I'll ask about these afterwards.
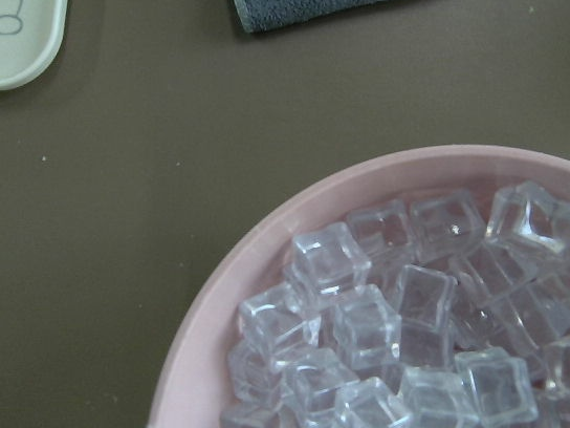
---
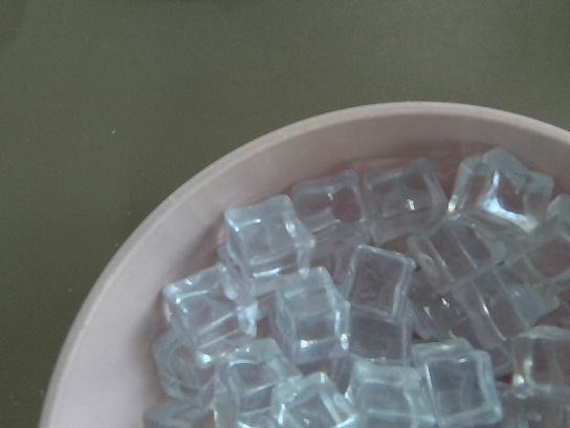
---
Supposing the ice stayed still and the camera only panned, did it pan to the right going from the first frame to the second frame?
no
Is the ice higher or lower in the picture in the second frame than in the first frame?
higher
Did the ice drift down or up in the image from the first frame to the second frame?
up
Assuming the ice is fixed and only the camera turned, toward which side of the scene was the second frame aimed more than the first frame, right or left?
left
